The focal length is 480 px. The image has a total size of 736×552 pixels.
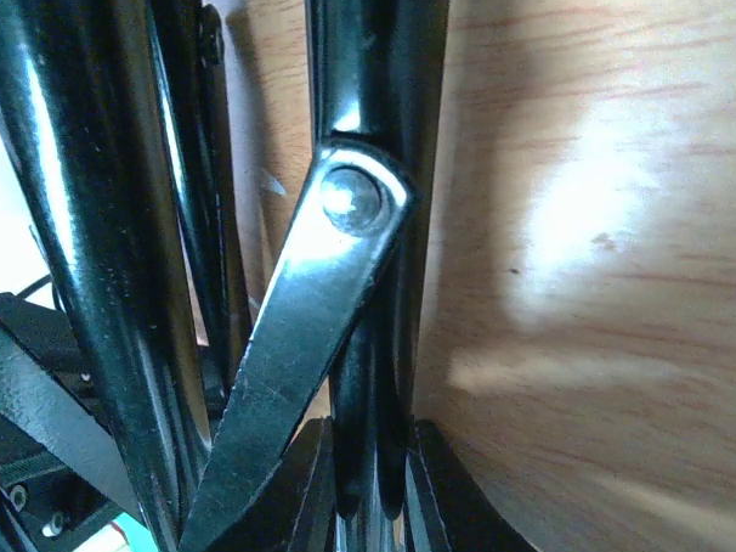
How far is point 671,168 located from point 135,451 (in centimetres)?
9.5

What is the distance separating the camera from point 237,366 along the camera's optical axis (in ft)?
0.390

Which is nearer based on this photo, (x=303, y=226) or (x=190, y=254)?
(x=303, y=226)

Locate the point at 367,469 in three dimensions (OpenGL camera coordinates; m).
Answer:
(0.000, -0.033, -0.081)

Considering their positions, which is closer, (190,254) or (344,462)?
(344,462)

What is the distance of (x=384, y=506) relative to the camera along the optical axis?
0.284 ft

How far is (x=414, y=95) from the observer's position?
5.2 cm

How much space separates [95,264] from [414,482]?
0.177 ft

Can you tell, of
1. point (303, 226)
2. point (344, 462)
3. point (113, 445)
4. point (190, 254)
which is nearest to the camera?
point (303, 226)

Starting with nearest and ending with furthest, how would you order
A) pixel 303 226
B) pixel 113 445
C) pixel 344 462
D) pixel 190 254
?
1. pixel 303 226
2. pixel 344 462
3. pixel 190 254
4. pixel 113 445

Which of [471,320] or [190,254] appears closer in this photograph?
[471,320]

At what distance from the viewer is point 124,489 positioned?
135 mm

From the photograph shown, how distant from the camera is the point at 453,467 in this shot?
7.0cm

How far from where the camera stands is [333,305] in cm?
6.1

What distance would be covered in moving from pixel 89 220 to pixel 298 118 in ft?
0.130

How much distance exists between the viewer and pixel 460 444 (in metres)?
0.088

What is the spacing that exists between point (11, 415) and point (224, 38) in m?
0.108

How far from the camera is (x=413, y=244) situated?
63 millimetres

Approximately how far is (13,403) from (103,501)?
0.046m

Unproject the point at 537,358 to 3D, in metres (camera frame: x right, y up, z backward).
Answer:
(0.023, -0.011, -0.066)

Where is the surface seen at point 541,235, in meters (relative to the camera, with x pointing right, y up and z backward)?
(0.021, 0.005, -0.058)

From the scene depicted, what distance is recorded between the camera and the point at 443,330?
0.258ft
